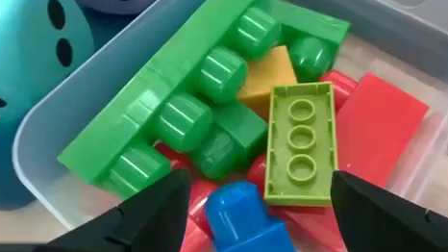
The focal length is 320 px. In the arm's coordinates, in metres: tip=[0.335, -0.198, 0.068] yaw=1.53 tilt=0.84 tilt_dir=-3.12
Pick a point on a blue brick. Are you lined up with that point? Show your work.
Blue brick: pixel (246, 233)
Going straight down, the gripper lands at: (260, 206)
Error right in the image ≈ -0.007 m
Error up in the image ≈ -0.012 m
Image right, in the arm's axes = (cos(yaw), sin(yaw)) = (cos(1.53), sin(1.53)) = (0.041, 0.999)
Image up, in the arm's axes = (-sin(yaw), cos(yaw)) = (-0.999, 0.041)
Move = error right * image right + error up * image up = -0.007 * (0.041, 0.999) + (-0.012) * (-0.999, 0.041) = (0.012, -0.007) m
New position = tip + move = (0.335, -0.198) + (0.012, -0.007) = (0.347, -0.205) m
Length of the move = sqrt(0.012^2 + (-0.007)^2) = 0.014 m
Lined up (within 0.02 m)? 0.014 < 0.02, so yes
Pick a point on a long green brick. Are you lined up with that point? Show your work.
Long green brick: pixel (180, 98)
Going straight down, the gripper lands at: (260, 206)
Error right in the image ≈ -0.037 m
Error up in the image ≈ 0.047 m
Image right, in the arm's axes = (cos(yaw), sin(yaw)) = (cos(1.53), sin(1.53)) = (0.041, 0.999)
Image up, in the arm's axes = (-sin(yaw), cos(yaw)) = (-0.999, 0.041)
Move = error right * image right + error up * image up = -0.037 * (0.041, 0.999) + 0.047 * (-0.999, 0.041) = (-0.048, -0.035) m
New position = tip + move = (0.335, -0.198) + (-0.048, -0.035) = (0.287, -0.233) m
Length of the move = sqrt((-0.048)^2 + (-0.035)^2) = 0.059 m
Lined up (within 0.02 m)? 0.059 >= 0.02, so no
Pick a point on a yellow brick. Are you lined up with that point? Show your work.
Yellow brick: pixel (271, 79)
Going straight down, the gripper lands at: (260, 206)
Error right in the image ≈ 0.009 m
Error up in the image ≈ 0.072 m
Image right, in the arm's axes = (cos(yaw), sin(yaw)) = (cos(1.53), sin(1.53)) = (0.041, 0.999)
Image up, in the arm's axes = (-sin(yaw), cos(yaw)) = (-0.999, 0.041)
Move = error right * image right + error up * image up = 0.009 * (0.041, 0.999) + 0.072 * (-0.999, 0.041) = (-0.072, 0.012) m
New position = tip + move = (0.335, -0.198) + (-0.072, 0.012) = (0.263, -0.186) m
Length of the move = sqrt((-0.072)^2 + 0.012^2) = 0.073 m
Lined up (within 0.02 m)? 0.073 >= 0.02, so no
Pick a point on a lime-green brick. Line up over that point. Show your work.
Lime-green brick: pixel (302, 144)
Going straight down, the gripper lands at: (260, 206)
Error right in the image ≈ 0.021 m
Error up in the image ≈ 0.029 m
Image right, in the arm's axes = (cos(yaw), sin(yaw)) = (cos(1.53), sin(1.53)) = (0.041, 0.999)
Image up, in the arm's axes = (-sin(yaw), cos(yaw)) = (-0.999, 0.041)
Move = error right * image right + error up * image up = 0.021 * (0.041, 0.999) + 0.029 * (-0.999, 0.041) = (-0.028, 0.022) m
New position = tip + move = (0.335, -0.198) + (-0.028, 0.022) = (0.307, -0.176) m
Length of the move = sqrt((-0.028)^2 + 0.022^2) = 0.036 m
Lined up before moving (within 0.02 m)? 0.036 >= 0.02, so no
